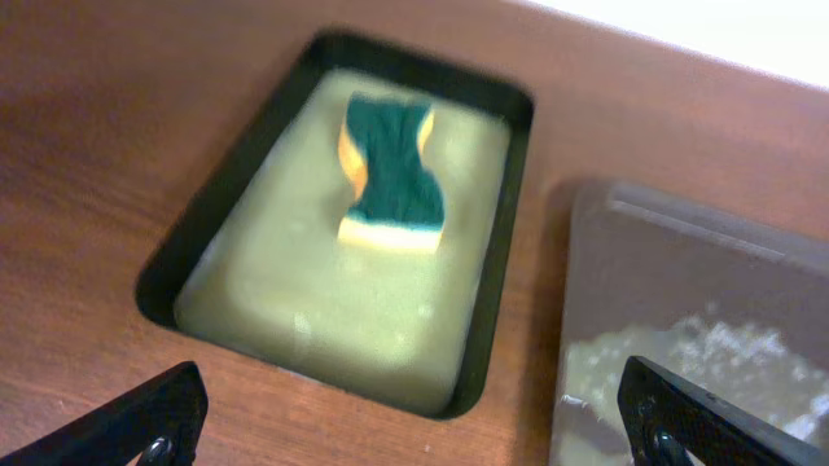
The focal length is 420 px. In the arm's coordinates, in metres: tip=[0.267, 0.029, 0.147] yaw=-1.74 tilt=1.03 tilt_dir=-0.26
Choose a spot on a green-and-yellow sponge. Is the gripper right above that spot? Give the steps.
Green-and-yellow sponge: pixel (395, 218)
Where the gripper would land: (371, 450)
Error right in the image ≈ 0.005 m
Error up in the image ≈ 0.131 m
Image right, in the arm's axes = (cos(yaw), sin(yaw)) = (cos(-1.74), sin(-1.74)) = (-0.168, -0.986)
Image up, in the arm's axes = (-sin(yaw), cos(yaw)) = (0.986, -0.168)
Move = error right · image right + error up · image up = 0.005 · (-0.168, -0.986) + 0.131 · (0.986, -0.168) = (0.128, -0.027) m
New position = tip + move = (0.267, 0.029) + (0.128, -0.027) = (0.395, 0.002) m
Distance to move = √(0.128² + (-0.027)²) = 0.131 m
Lined up (within 0.02 m)? 0.131 ≥ 0.02, so no
